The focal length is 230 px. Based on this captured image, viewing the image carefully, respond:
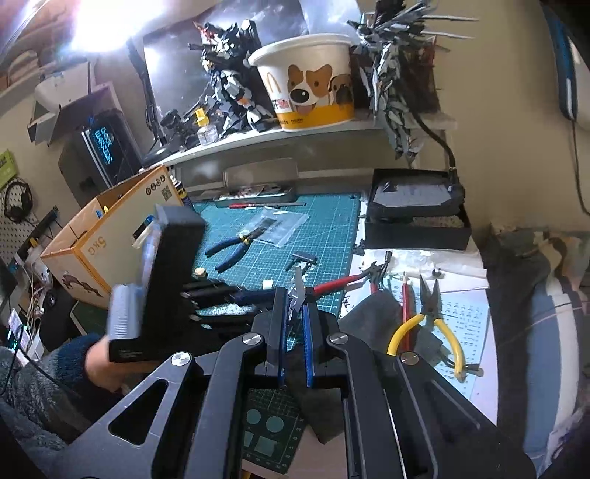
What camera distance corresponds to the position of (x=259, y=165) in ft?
1.670

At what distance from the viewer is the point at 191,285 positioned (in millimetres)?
211

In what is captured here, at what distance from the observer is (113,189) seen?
45.7cm

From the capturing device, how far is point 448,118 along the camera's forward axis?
277mm

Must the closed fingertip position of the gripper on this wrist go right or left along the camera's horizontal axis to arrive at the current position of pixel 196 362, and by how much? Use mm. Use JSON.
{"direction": "left", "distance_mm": 35}

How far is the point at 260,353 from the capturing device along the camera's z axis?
0.074m

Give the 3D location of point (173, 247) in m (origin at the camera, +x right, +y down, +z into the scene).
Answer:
(-0.066, 0.006, 0.114)

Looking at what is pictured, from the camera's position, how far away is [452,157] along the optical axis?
249 mm

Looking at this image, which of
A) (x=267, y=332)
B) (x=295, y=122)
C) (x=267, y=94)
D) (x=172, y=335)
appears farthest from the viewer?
(x=267, y=94)

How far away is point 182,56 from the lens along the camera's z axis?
0.404 m

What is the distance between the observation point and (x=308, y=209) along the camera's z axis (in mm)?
414

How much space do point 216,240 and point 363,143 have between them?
345 millimetres

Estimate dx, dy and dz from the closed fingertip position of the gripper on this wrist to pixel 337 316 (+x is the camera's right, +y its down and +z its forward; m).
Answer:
(0.047, 0.049, 0.103)

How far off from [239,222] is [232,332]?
30.4cm

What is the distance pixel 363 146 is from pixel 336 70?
187 mm

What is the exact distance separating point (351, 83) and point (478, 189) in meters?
0.429

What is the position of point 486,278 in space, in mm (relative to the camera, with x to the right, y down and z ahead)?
(241, 51, 204)

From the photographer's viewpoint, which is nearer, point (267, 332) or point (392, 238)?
point (267, 332)

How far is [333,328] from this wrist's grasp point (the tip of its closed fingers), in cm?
4.5

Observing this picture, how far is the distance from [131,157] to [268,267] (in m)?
0.675

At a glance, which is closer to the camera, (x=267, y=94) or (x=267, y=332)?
(x=267, y=332)

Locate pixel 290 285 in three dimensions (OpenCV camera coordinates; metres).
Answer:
(-0.003, 0.061, 0.284)

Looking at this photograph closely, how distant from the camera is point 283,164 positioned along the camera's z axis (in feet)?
1.595

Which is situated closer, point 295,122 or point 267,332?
point 267,332

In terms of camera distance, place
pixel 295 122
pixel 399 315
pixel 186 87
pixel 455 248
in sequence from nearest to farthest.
pixel 399 315 → pixel 455 248 → pixel 295 122 → pixel 186 87

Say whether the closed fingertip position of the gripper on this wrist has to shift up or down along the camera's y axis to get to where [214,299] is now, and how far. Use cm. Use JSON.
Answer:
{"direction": "down", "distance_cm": 2.4}

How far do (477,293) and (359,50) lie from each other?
35.9 centimetres
